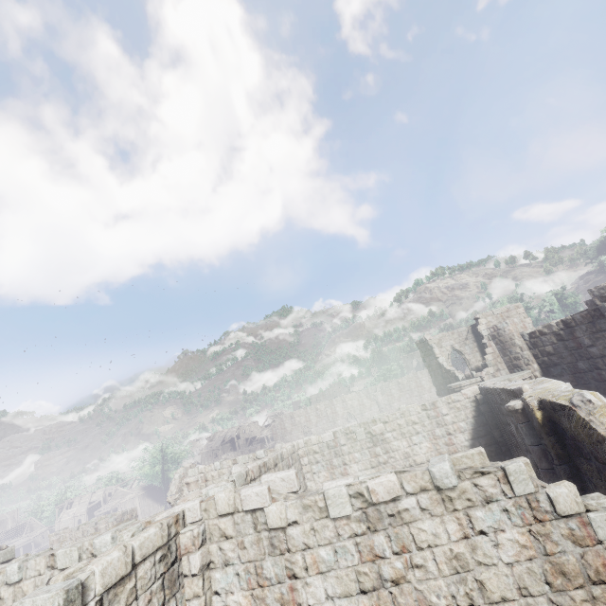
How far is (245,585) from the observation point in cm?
570

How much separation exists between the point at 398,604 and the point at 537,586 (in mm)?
2178

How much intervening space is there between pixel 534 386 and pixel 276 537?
9.07 m

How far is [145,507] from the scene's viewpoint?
209ft

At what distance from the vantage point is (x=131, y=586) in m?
4.79

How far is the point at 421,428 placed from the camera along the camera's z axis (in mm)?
14055

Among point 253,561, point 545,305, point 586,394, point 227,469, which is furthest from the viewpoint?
point 545,305

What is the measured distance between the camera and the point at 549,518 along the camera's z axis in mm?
4930

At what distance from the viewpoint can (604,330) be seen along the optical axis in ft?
39.6

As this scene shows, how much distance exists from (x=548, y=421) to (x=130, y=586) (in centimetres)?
1052

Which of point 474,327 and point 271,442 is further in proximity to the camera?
point 271,442

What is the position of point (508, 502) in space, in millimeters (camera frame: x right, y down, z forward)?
(3481, 3369, 5121)

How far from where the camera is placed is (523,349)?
14797 mm

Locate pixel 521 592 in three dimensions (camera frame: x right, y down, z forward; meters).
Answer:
(3.42, 4.53, 4.74)

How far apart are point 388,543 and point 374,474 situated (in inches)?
43.0

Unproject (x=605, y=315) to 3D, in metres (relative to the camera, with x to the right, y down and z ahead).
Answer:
(11.62, 0.49, 11.64)

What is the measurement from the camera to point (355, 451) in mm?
14523

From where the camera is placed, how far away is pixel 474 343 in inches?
1087

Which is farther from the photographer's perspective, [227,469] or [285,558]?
[227,469]

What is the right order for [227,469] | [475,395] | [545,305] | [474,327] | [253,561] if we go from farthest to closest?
1. [545,305]
2. [474,327]
3. [227,469]
4. [475,395]
5. [253,561]

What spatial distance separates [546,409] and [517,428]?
127 inches

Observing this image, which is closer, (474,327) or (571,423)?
(571,423)

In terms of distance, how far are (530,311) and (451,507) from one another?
62.2m
